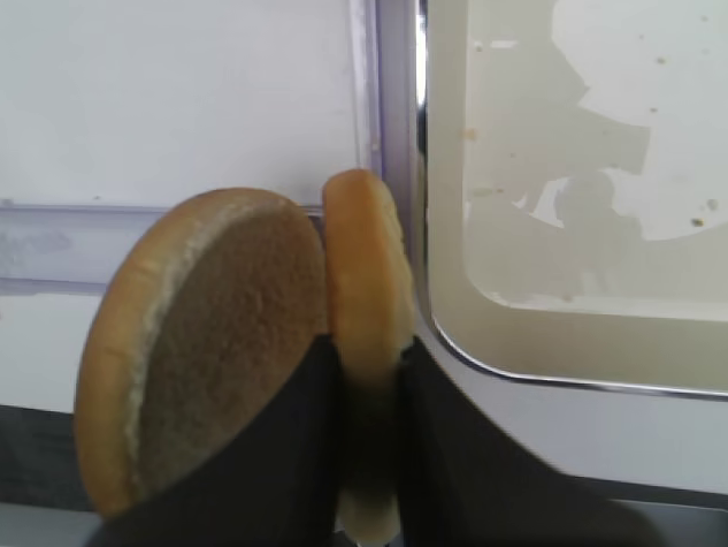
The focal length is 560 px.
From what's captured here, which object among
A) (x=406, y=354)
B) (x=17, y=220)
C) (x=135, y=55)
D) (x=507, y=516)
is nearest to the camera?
(x=507, y=516)

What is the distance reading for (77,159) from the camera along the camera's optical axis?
0.633ft

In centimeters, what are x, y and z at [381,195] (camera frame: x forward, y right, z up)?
(12.7, 0.4, 1.8)

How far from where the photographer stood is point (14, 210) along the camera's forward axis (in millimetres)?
208

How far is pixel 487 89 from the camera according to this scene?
0.505 ft

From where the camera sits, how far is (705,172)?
5.99 inches

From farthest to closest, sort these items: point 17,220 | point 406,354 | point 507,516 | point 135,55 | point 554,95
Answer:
point 17,220 → point 135,55 → point 554,95 → point 406,354 → point 507,516

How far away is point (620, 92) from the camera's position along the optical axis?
0.484ft

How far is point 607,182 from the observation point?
0.521 ft

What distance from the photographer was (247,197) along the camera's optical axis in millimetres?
139

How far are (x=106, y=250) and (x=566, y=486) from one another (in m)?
0.188

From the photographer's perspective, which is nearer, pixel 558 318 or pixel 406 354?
pixel 406 354

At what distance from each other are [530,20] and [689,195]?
0.214ft

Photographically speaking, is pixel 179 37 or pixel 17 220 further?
pixel 17 220

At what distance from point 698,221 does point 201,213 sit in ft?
0.440

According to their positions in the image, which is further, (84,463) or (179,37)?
(179,37)

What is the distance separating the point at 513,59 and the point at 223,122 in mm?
89

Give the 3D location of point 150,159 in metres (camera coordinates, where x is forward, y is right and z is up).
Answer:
(0.187, -0.071, 0.038)

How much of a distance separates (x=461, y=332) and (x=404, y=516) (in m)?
0.077

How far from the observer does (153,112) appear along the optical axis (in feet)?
0.588

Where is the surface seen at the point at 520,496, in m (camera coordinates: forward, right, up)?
(0.062, 0.017, -0.024)

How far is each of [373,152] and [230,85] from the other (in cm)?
4.8

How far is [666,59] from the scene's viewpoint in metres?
0.142
